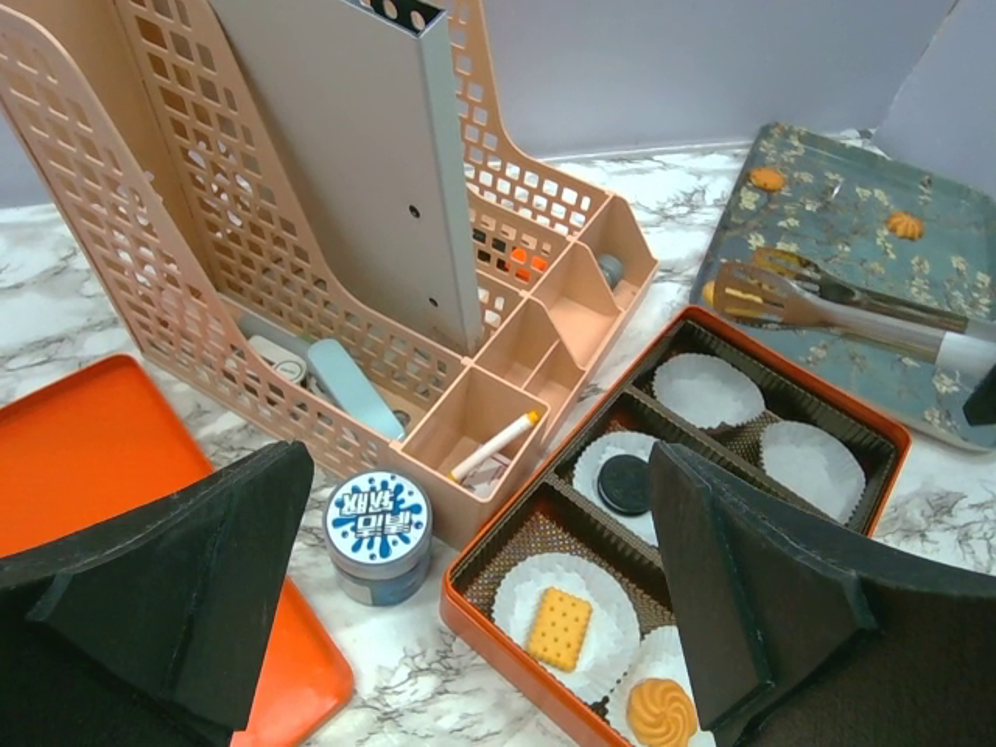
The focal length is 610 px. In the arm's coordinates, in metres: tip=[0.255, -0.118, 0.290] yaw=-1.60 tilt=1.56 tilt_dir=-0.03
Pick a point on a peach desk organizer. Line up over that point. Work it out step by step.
Peach desk organizer: at (133, 112)
Going straight down, the gripper lands at: (438, 703)
Offset right in the image ≈ -0.223 m
Offset up in the image ≈ 0.298 m
Image right, in the arm's axes = (cos(yaw), sin(yaw)) = (cos(-1.60), sin(-1.60)) = (-0.029, -1.000)
Image up, in the arm's axes = (-sin(yaw), cos(yaw)) = (1.000, -0.029)
Move = offset right × image right + offset up × image up = -0.223 × (-0.029, -1.000) + 0.298 × (1.000, -0.029) = (0.304, 0.214) m
Goal = tip + move = (0.255, -0.118) + (0.304, 0.214) = (0.559, 0.096) m
Length of the move = √(0.304² + 0.214²) = 0.372 m
Lined up already (within 0.02 m)? 0.372 ≥ 0.02, so no
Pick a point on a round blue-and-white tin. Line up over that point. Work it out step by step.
Round blue-and-white tin: at (378, 514)
Going straight down, the gripper lands at: (438, 703)
Offset right in the image ≈ -0.044 m
Offset up in the image ≈ 0.088 m
Image right, in the arm's axes = (cos(yaw), sin(yaw)) = (cos(-1.60), sin(-1.60)) = (-0.029, -1.000)
Image up, in the arm's axes = (-sin(yaw), cos(yaw)) = (1.000, -0.029)
Move = offset right × image right + offset up × image up = -0.044 × (-0.029, -1.000) + 0.088 × (1.000, -0.029) = (0.089, 0.041) m
Goal = tip + move = (0.255, -0.118) + (0.089, 0.041) = (0.344, -0.077) m
Length of the move = √(0.089² + 0.041²) = 0.098 m
Lined up already (within 0.02 m)? 0.098 ≥ 0.02, so no
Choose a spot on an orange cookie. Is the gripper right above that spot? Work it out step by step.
Orange cookie: at (662, 716)
Going straight down, the gripper lands at: (438, 703)
Offset right in the image ≈ 0.132 m
Offset up in the image ≈ -0.007 m
Image right, in the arm's axes = (cos(yaw), sin(yaw)) = (cos(-1.60), sin(-1.60)) = (-0.029, -1.000)
Image up, in the arm's axes = (-sin(yaw), cos(yaw)) = (1.000, -0.029)
Move = offset right × image right + offset up × image up = 0.132 × (-0.029, -1.000) + (-0.007) × (1.000, -0.029) = (-0.011, -0.132) m
Goal = tip + move = (0.255, -0.118) + (-0.011, -0.132) = (0.244, -0.250) m
Length of the move = √((-0.011)² + (-0.132)²) = 0.132 m
Lined up (within 0.02 m)? 0.132 ≥ 0.02, so no
